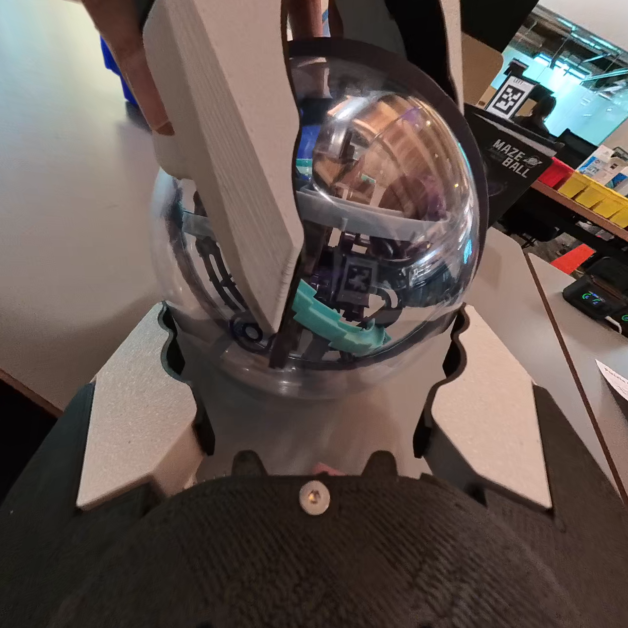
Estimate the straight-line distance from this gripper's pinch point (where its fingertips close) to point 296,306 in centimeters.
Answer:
6.0

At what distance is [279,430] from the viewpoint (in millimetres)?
164

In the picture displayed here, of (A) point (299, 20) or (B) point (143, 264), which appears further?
(B) point (143, 264)

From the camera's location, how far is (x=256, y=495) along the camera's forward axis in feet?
0.163

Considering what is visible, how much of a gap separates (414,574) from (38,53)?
658mm

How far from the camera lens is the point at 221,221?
60 millimetres

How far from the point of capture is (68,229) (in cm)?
20.3

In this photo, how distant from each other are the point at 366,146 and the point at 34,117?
39.1 cm

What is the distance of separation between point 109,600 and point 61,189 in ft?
0.992

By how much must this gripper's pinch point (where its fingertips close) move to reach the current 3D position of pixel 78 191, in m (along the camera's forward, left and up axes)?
(0.079, 0.207, 0.093)

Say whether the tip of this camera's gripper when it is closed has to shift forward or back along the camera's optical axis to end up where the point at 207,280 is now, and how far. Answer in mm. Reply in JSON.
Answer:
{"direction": "back", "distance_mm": 54}

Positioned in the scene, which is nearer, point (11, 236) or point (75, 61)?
point (11, 236)

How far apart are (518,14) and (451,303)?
1762 mm

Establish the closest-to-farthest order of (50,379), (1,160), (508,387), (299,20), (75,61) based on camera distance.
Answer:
(508,387)
(299,20)
(50,379)
(1,160)
(75,61)

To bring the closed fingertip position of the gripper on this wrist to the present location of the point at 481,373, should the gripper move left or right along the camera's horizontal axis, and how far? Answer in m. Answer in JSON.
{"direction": "right", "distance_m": 0.052}

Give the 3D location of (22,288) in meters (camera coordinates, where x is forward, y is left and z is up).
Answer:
(0.163, 0.180, 0.016)

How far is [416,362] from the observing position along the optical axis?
0.248 meters

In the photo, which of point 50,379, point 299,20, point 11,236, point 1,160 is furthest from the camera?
point 1,160

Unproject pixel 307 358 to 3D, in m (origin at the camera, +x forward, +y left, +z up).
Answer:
(0.103, 0.002, -0.018)

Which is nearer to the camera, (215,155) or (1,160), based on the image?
(215,155)

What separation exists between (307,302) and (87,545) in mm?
73

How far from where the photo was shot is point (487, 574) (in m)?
0.041

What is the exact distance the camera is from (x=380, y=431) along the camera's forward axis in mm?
189

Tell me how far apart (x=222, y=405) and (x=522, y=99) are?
2882 mm

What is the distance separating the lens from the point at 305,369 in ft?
0.347

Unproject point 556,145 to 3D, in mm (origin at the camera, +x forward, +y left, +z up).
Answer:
(329, -302, 210)

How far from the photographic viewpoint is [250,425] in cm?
16.1
